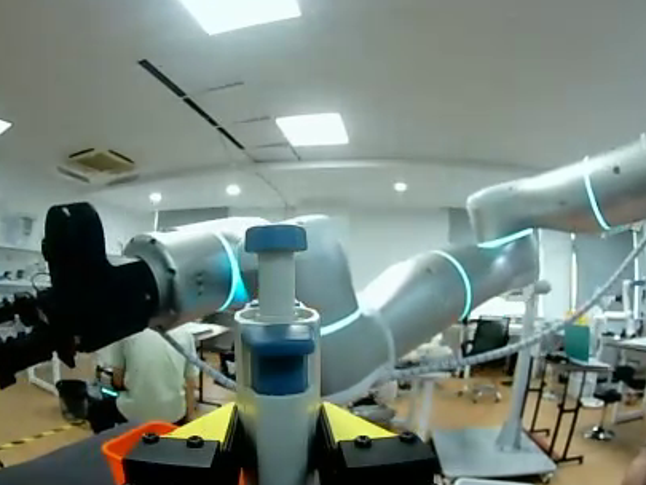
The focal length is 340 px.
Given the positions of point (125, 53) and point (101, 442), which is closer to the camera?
point (101, 442)

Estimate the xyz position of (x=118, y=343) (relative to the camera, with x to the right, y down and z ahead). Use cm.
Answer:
(-94.8, 46.3, 132.4)

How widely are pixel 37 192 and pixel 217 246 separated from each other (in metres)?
5.187

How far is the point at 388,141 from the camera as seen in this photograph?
3367mm

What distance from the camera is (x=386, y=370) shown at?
301mm

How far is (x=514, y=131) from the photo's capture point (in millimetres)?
2782

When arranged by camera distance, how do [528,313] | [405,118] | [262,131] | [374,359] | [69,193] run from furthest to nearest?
1. [69,193]
2. [262,131]
3. [405,118]
4. [528,313]
5. [374,359]

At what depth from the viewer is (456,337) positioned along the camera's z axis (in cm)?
434.9

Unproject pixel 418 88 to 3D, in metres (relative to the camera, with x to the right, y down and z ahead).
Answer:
(0.771, -1.204, 2.386)

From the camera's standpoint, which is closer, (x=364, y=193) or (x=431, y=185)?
(x=431, y=185)

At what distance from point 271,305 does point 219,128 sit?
3349mm

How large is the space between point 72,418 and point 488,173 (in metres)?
4.774

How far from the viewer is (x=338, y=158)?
385.0 cm

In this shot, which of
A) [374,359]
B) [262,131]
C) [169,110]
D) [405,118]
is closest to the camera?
[374,359]

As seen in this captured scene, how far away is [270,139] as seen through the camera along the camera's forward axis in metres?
3.394

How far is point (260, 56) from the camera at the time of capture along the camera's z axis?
6.716 feet

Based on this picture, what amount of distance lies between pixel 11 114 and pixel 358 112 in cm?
326.9

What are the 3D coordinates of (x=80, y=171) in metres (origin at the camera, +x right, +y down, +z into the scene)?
(-3.277, -1.092, 3.739)

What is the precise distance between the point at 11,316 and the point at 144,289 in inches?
5.05

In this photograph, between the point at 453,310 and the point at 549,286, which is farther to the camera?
the point at 549,286

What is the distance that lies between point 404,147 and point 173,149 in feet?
8.363

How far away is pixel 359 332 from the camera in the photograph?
28.5 centimetres

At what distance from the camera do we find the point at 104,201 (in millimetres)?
4958
